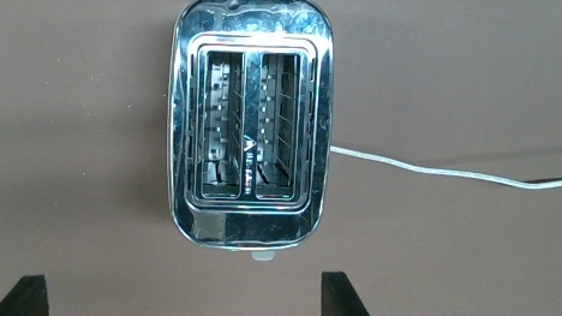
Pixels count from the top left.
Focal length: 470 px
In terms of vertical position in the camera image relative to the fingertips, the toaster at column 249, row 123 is further up.
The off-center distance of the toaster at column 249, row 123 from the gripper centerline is 4.5 cm right.
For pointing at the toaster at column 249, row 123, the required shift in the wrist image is up.
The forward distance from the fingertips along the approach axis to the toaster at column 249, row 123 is 28.3 cm.
